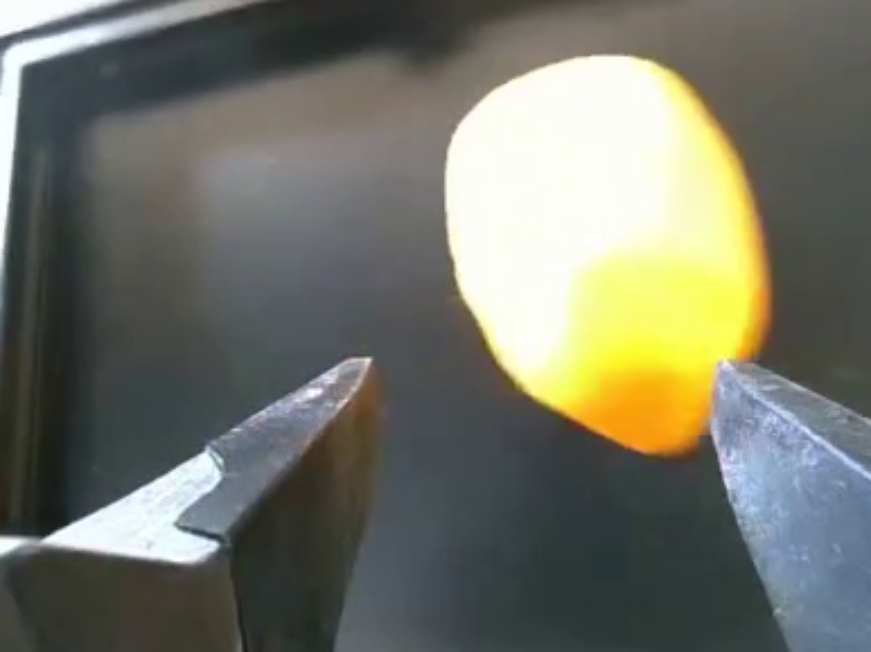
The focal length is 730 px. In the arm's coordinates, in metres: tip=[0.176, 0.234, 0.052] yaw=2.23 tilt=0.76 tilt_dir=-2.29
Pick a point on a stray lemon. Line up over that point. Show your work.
Stray lemon: pixel (612, 247)
Going straight down, the gripper lands at: (556, 400)
Error right in the picture ≈ 0.010 m
Error up in the picture ≈ 0.023 m
Picture right, in the arm's axes = (cos(yaw), sin(yaw)) = (cos(2.23), sin(2.23)) = (-0.612, 0.790)
Picture up, in the arm's axes = (-sin(yaw), cos(yaw)) = (-0.790, -0.612)
Move = error right * picture right + error up * picture up = 0.010 * (-0.612, 0.790) + 0.023 * (-0.790, -0.612) = (-0.024, -0.006) m
New position = tip + move = (0.176, 0.234) + (-0.024, -0.006) = (0.152, 0.228) m
Length of the move = sqrt((-0.024)^2 + (-0.006)^2) = 0.025 m
Lined up already (within 0.02 m)? 0.025 >= 0.02, so no
